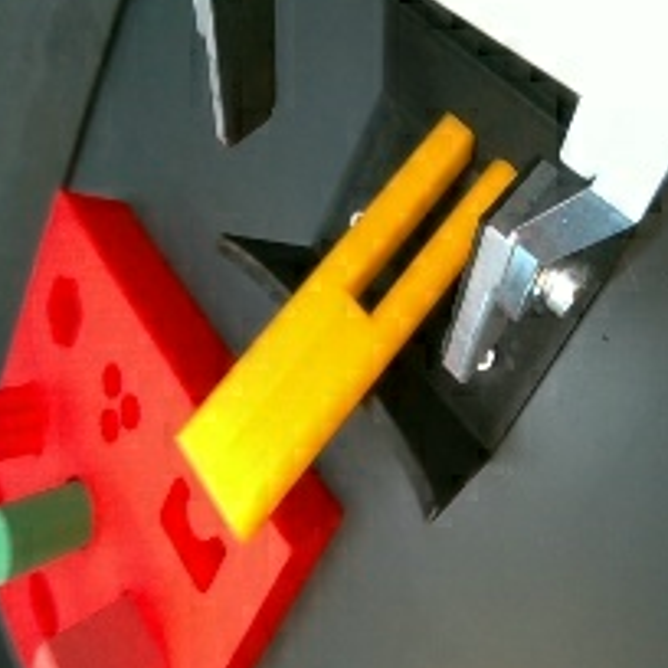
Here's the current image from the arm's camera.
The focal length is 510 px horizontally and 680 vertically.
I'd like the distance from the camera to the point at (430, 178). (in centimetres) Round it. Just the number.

21

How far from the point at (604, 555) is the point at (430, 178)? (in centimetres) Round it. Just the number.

13

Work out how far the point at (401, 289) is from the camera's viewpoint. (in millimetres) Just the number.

197

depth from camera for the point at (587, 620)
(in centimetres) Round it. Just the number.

22

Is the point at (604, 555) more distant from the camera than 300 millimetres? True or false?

False

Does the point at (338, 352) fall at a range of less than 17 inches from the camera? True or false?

True

